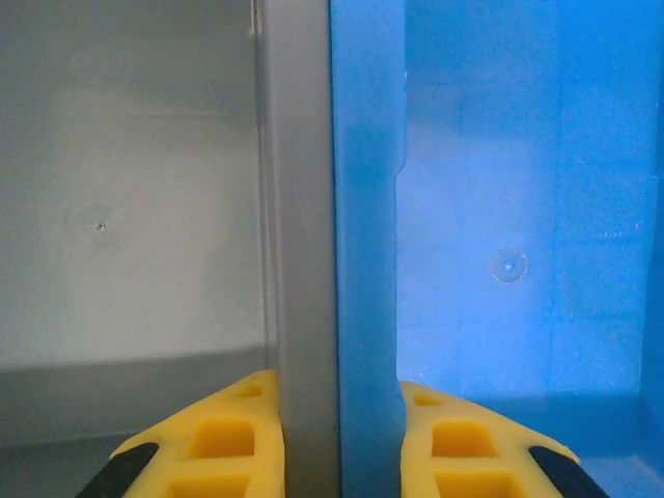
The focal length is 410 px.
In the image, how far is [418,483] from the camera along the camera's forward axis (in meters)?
0.056

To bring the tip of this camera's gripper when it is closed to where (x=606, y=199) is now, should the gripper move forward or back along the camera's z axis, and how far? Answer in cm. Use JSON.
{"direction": "forward", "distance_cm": 7.5}

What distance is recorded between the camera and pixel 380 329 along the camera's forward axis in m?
0.066

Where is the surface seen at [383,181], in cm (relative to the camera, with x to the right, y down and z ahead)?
(0.7, -1.1, 6.3)

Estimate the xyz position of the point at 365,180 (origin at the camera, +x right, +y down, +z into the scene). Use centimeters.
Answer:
(0.4, -1.1, 6.3)

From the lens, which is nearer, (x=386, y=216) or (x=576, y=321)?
(x=386, y=216)

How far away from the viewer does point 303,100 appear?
62mm

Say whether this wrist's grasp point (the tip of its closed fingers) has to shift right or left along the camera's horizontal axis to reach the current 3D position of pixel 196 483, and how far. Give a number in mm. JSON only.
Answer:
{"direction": "left", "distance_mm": 20}

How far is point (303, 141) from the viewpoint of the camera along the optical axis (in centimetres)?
6.2

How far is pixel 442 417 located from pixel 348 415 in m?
0.017

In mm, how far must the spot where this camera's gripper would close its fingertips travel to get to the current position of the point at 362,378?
30

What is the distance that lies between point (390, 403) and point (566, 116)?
148mm

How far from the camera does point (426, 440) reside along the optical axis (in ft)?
0.214

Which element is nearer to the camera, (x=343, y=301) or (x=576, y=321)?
(x=343, y=301)

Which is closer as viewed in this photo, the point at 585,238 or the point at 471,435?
the point at 471,435

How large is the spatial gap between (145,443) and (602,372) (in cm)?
19.1

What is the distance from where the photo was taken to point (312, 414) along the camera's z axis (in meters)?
0.067

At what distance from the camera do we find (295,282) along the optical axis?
2.54 inches

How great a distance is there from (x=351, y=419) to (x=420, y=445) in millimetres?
12

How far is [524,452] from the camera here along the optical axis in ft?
0.195

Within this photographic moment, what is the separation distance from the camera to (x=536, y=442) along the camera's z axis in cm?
6.3

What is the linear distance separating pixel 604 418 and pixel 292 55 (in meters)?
0.208

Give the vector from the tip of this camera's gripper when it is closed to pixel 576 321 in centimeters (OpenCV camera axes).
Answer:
(10.3, -0.4, 8.2)

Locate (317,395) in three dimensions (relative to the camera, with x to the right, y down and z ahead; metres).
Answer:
(-0.003, 0.024, 0.067)
